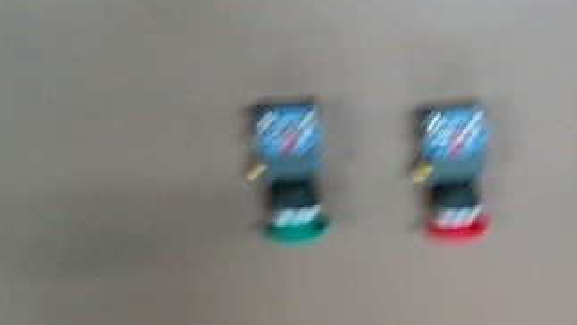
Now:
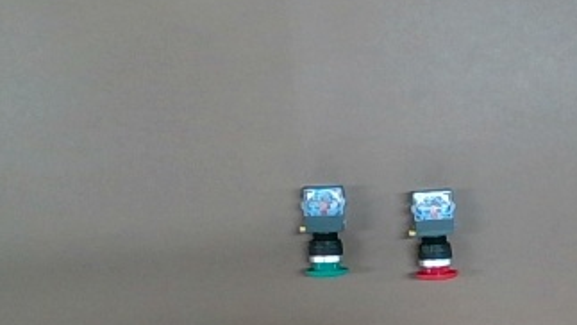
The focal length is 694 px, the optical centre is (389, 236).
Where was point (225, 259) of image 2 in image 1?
[143, 213]
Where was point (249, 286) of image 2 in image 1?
[182, 249]
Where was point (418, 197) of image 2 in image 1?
[432, 122]
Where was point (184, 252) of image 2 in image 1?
[79, 205]
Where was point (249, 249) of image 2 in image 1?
[177, 197]
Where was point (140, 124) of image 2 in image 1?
out of view
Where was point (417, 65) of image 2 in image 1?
out of view
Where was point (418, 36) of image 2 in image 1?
out of view
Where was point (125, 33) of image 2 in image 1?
out of view
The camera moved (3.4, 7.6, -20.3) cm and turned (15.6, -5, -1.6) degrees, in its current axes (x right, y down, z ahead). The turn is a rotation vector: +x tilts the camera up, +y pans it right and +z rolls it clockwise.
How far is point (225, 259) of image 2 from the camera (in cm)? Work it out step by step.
Match in image 1: (143, 213)
Lens distortion: small
Corrected for the turn = (143, 213) rotated by (-15.6, 5, 1.6) degrees = (202, 397)
Shift in y = 397 - 259 = 138 px
Pixels from centre = 397 - 236 = 161 px
Depth = (focal length * move down - pixels from centre * move ahead) / shift = (694 * 7.6 - 161 * (-20.3)) / 138 = (5274.4 - (-3268.3)) / 138 = 8542.7 / 138 = 61.9 cm
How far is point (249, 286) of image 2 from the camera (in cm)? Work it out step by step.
Match in image 1: (182, 249)
Lens distortion: small
Corrected for the turn = (182, 249) rotated by (-15.6, 5, 1.6) degrees = (237, 436)
Shift in y = 436 - 286 = 150 px
Pixels from centre = 436 - 236 = 200 px
Depth = (focal length * move down - pixels from centre * move ahead) / shift = (694 * 7.6 - 200 * (-20.3)) / 150 = (5274.4 - (-4060)) / 150 = 9334.4 / 150 = 62.2 cm
